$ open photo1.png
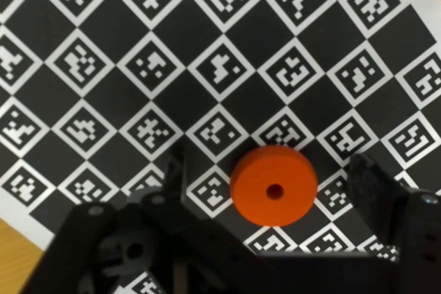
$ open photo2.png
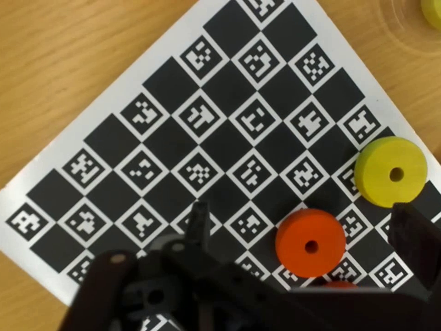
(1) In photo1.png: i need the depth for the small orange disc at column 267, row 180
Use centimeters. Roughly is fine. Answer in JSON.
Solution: {"estimate_cm": 15}
